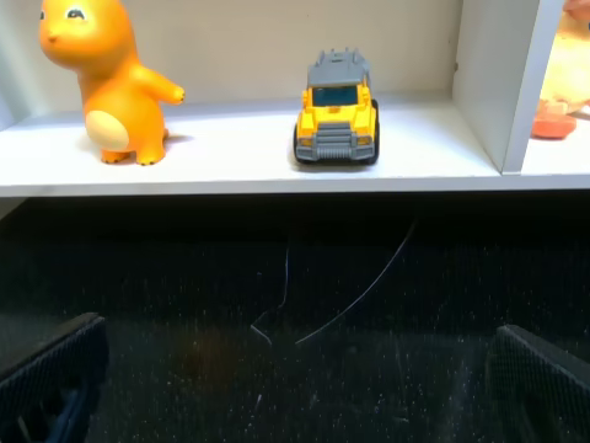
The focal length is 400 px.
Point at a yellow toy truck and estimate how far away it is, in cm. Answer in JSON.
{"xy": [336, 112], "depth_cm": 28.7}
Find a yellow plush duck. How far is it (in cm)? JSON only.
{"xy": [575, 67], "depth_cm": 31.0}
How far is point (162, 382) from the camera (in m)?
0.27
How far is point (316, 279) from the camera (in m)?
0.34
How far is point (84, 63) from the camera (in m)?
0.30
